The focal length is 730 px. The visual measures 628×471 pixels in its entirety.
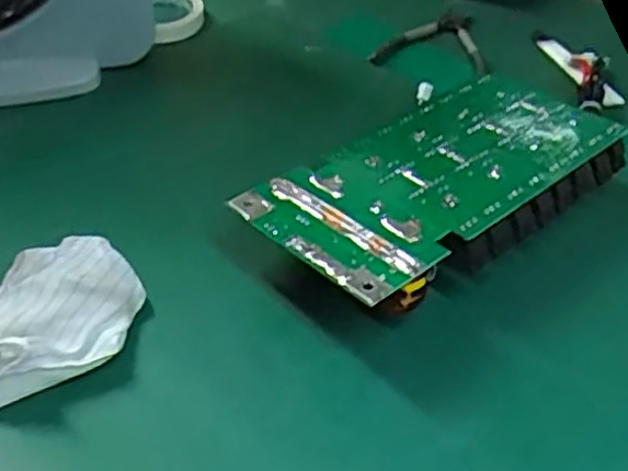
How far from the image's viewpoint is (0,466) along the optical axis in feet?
1.237

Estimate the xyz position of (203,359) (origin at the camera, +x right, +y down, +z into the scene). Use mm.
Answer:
(-67, 75, 437)

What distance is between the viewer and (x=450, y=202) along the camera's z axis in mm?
462

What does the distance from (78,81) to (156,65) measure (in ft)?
0.318

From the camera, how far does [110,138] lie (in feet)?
2.412

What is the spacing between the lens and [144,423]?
40.8 cm

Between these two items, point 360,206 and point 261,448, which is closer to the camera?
point 261,448

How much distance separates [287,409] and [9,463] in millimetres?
153

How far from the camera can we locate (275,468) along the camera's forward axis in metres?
0.391

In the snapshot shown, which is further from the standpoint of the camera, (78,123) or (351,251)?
(78,123)

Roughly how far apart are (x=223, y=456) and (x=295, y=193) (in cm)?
17.1

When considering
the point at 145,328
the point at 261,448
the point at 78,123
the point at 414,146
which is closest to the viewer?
the point at 261,448

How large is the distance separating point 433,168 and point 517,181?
5.4cm

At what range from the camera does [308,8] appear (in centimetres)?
77.3

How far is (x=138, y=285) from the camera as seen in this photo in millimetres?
457

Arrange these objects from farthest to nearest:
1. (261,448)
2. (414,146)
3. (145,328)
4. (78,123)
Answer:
1. (78,123)
2. (414,146)
3. (145,328)
4. (261,448)

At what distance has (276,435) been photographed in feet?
1.332

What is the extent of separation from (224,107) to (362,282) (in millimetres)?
477

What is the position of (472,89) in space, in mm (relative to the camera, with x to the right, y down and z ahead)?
(124, -115, 580)

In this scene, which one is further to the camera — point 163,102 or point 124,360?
point 163,102

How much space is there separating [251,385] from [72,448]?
106 millimetres

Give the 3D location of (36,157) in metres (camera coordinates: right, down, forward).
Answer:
(-0.226, -0.064, 0.583)

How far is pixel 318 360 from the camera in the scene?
439 millimetres
